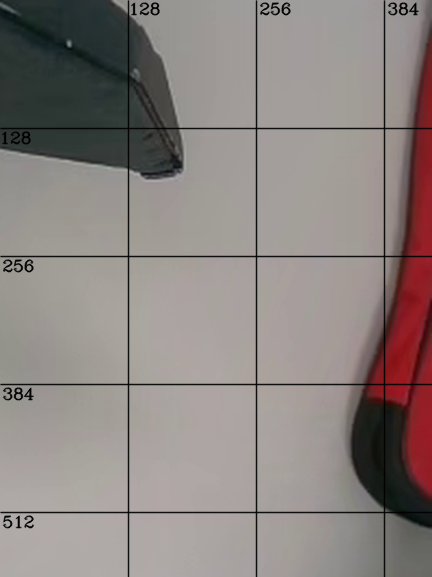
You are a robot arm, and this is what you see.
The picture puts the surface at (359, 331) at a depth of 30.7 cm.
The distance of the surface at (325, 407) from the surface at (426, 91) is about 11.9 cm.
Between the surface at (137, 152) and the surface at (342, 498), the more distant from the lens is the surface at (342, 498).
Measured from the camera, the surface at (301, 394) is 28.7 cm away.
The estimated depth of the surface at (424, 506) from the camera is 30.8 cm.
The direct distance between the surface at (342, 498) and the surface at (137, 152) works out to 23.2 cm.
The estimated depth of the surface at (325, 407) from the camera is 29.5 cm.
